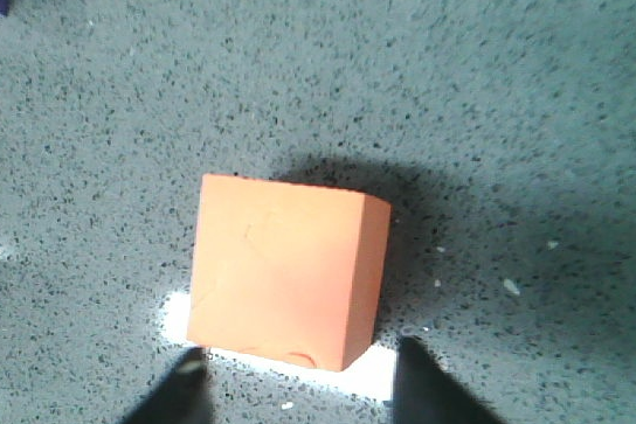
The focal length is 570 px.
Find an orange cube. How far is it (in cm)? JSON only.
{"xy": [290, 256], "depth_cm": 19.5}
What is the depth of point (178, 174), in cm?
27.6
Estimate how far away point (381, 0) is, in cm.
24.8
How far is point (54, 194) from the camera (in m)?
0.296
